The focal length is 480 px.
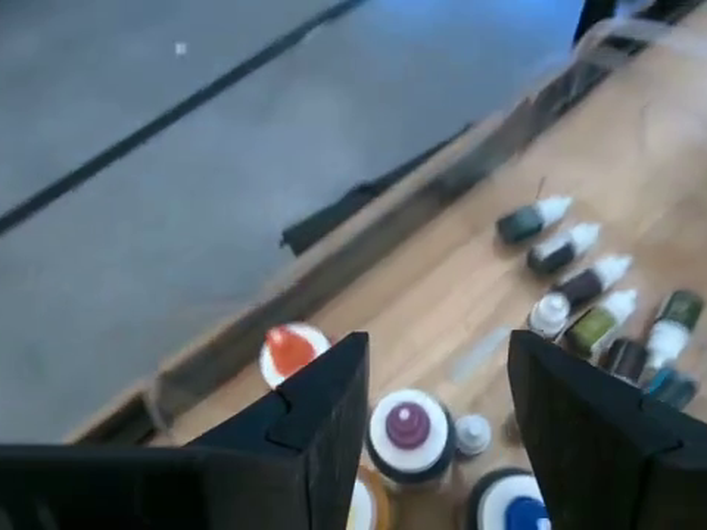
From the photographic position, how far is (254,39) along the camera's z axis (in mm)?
1797

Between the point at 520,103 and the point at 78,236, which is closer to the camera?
the point at 520,103

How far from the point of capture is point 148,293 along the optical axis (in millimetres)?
1325

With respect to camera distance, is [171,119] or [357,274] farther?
[171,119]

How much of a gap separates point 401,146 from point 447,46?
0.477 metres

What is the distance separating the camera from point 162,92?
5.628ft

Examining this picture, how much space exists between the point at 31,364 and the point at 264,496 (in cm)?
147.9

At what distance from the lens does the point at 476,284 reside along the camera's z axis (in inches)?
11.78

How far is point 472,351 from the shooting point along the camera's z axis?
27.9 centimetres

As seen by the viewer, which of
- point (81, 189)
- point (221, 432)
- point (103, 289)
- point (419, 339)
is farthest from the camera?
point (81, 189)

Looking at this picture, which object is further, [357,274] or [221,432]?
[357,274]

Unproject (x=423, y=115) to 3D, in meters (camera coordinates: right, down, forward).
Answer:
(0.225, -0.478, 1.520)

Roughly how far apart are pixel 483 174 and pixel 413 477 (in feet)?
0.766

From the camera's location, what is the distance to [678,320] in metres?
0.252

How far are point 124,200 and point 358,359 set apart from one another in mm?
1582

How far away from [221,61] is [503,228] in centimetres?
171.9

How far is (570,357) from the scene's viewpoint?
86mm

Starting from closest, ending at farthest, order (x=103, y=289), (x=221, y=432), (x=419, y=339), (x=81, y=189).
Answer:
(x=221, y=432), (x=419, y=339), (x=103, y=289), (x=81, y=189)

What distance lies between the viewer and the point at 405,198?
0.320 m

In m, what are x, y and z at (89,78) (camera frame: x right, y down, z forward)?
(-0.962, -0.679, 1.795)

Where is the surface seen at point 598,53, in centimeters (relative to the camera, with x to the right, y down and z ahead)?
(19.6, -16.9, 36.8)

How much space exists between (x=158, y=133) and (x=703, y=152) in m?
1.616

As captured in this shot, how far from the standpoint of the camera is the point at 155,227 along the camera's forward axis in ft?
4.686
